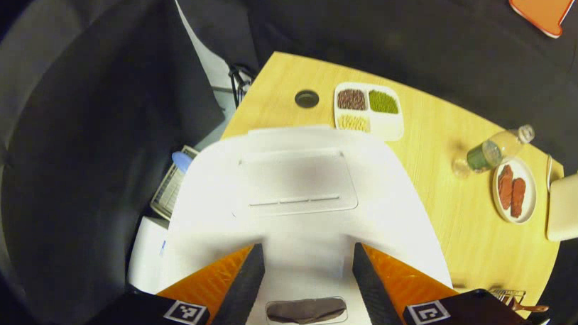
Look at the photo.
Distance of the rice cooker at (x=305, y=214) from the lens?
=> 0.191 meters
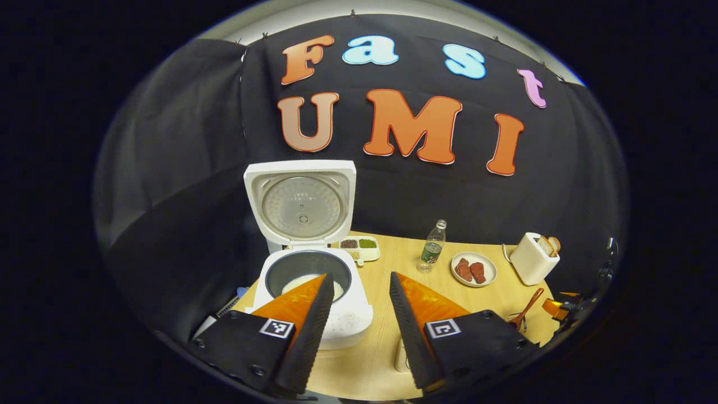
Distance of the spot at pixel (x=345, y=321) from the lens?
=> 0.251 meters
